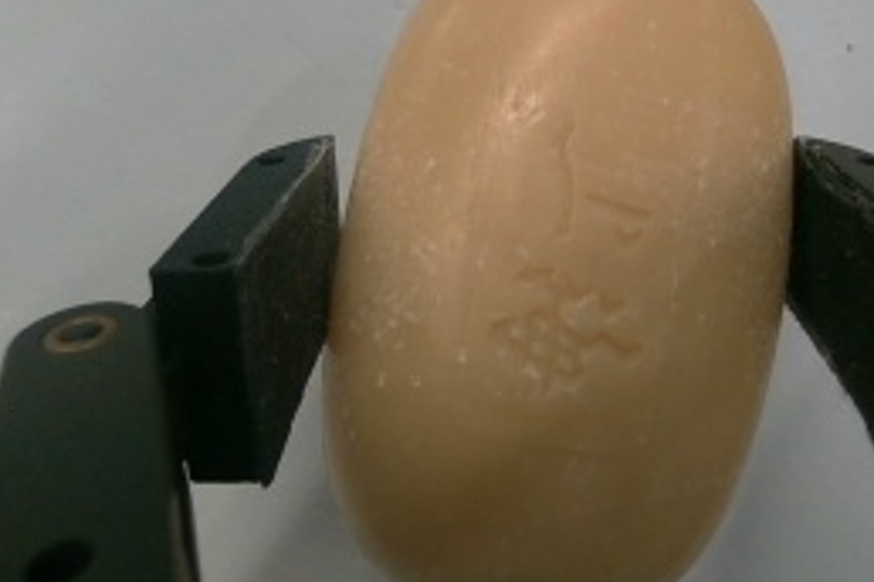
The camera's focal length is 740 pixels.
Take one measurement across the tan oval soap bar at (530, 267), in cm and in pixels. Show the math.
Actual size ≈ 5.5 cm
Edge pixels: (344, 244), (781, 298)
Apparent size = √((781 - 344)² + (298 - 244)²) = 440 px
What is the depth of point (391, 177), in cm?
8.7
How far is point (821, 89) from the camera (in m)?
0.144
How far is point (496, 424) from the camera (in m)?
0.082
